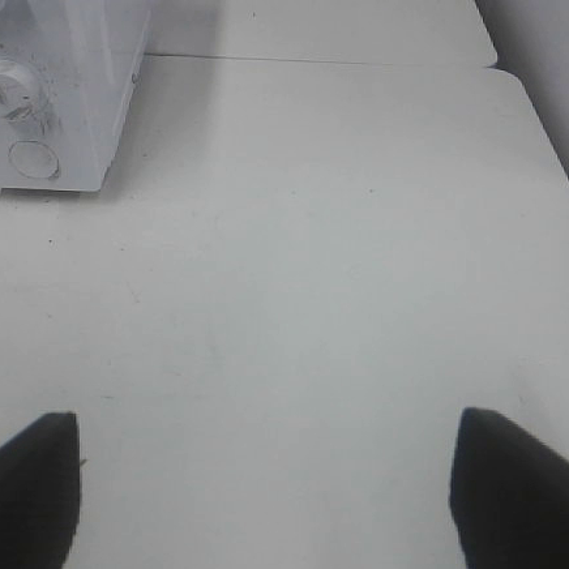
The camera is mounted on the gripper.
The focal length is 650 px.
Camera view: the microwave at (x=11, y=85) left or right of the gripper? Left.
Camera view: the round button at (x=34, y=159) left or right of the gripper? Left.
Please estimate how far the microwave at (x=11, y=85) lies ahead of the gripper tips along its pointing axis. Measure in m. Roughly 0.355 m.
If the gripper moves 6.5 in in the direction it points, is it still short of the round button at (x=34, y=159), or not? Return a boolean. True
